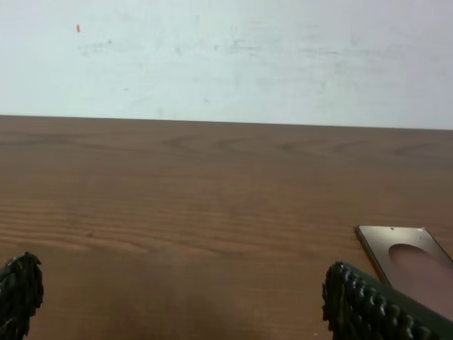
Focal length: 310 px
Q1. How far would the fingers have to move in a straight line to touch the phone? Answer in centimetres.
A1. Approx. 31.5 cm

